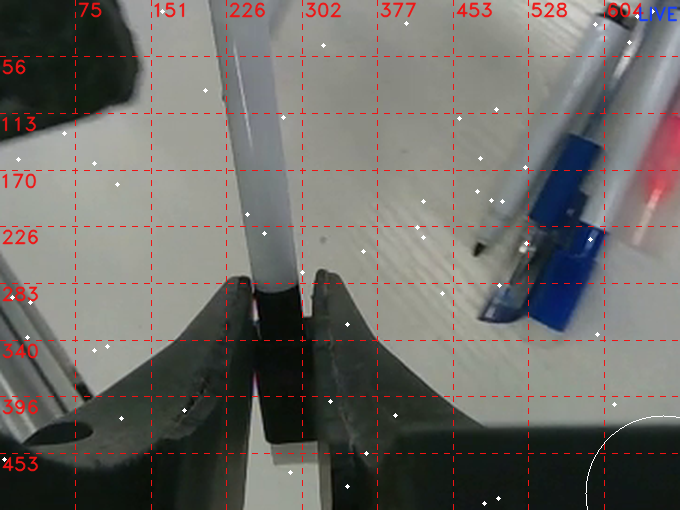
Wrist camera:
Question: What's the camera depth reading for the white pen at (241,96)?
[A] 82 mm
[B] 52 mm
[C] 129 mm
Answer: [C]

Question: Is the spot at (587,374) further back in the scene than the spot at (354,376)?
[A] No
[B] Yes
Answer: [B]

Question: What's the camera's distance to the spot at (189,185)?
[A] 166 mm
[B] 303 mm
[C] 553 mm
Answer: [B]

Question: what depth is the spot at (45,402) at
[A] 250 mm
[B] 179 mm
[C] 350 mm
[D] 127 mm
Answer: [C]

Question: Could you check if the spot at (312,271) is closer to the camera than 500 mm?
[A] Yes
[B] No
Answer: [A]

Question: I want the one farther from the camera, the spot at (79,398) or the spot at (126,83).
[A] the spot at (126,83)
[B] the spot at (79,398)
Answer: [B]

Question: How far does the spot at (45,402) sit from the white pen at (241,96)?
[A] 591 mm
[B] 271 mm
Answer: [B]

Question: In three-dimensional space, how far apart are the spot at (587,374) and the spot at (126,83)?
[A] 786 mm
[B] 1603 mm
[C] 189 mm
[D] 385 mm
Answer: [C]

